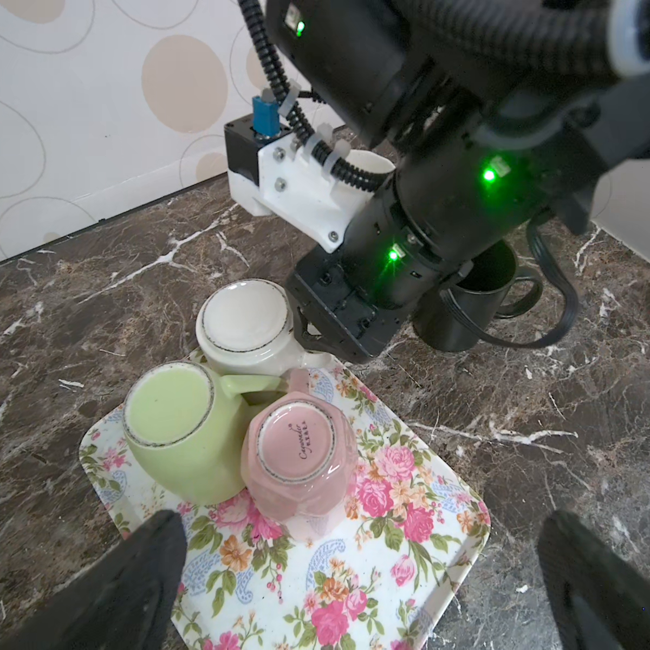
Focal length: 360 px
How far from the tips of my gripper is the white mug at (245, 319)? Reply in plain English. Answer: 22.9 cm, roughly.
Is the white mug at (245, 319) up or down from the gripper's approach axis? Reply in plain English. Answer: In the tool frame, pointing straight at the white mug at (245, 319) requires the gripper to move down.
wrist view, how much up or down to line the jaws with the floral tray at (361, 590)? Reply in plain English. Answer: About 20.4 cm down.
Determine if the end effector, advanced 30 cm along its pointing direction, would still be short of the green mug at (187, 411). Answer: no
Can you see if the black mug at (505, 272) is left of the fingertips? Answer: no
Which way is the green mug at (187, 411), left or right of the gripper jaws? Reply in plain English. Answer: Left, I think.
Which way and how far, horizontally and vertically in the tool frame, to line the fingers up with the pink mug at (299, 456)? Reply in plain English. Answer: The sideways and vertical offset from the gripper's axis to the pink mug at (299, 456) is 3.7 cm to the left and 7.6 cm down.
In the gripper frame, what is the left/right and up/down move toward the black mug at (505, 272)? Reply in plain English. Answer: To center the black mug at (505, 272) on the tool axis, the gripper moves 13.5 cm to the right and 2.6 cm down.
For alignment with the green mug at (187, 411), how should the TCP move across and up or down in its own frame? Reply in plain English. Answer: You'd move 11.1 cm to the left and 6.4 cm down.
